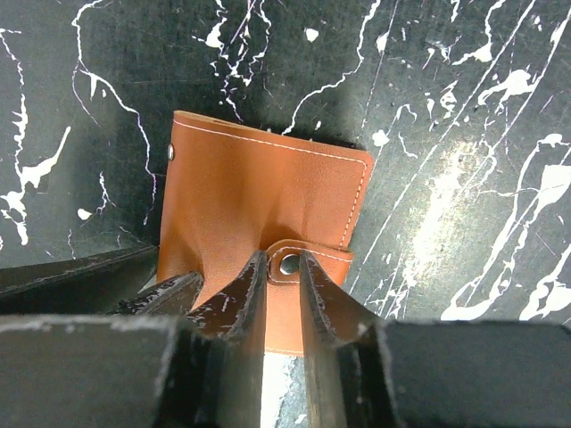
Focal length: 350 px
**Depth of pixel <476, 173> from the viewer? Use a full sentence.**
Measured from the camera, pixel <476, 173> is 15.0 centimeters away.

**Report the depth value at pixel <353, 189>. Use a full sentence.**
Pixel <353, 189> lies at roughly 14.4 centimeters from the camera.

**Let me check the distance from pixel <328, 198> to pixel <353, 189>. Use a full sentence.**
The distance separating pixel <328, 198> and pixel <353, 189> is roughly 1.1 centimeters.

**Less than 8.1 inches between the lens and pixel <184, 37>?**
Yep

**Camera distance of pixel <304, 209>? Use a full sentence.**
Pixel <304, 209> sits 14.7 centimeters from the camera.

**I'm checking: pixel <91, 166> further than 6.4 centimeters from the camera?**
Yep

